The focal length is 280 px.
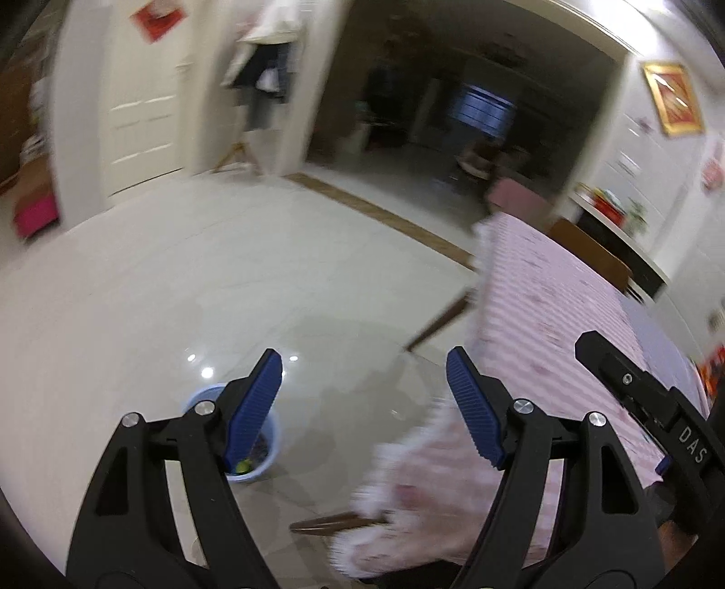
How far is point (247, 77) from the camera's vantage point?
4.700 feet

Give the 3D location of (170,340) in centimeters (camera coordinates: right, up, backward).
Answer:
(-75.0, -21.1, -88.2)

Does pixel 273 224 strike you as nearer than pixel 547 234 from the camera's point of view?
No

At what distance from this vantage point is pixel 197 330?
3.172 feet

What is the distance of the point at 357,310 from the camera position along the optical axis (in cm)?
133.0

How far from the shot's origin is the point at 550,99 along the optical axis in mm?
3182

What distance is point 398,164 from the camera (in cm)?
385.9

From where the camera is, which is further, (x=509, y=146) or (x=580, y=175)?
(x=509, y=146)

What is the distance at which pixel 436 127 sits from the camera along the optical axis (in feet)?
14.57

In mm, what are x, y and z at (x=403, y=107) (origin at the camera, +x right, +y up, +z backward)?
(690, 3174, -4216)

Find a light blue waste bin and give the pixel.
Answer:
(265, 446)

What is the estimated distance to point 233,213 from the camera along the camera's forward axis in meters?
1.66

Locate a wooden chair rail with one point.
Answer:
(335, 523)

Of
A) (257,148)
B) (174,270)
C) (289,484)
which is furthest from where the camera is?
(257,148)

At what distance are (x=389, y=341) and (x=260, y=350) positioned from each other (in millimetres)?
558

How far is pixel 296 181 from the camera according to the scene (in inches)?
91.44

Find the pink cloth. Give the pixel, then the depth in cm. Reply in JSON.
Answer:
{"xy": [543, 326], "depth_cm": 33.7}

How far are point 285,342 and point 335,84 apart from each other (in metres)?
2.92

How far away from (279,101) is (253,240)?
103.8 cm

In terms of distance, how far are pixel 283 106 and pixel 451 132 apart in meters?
3.76
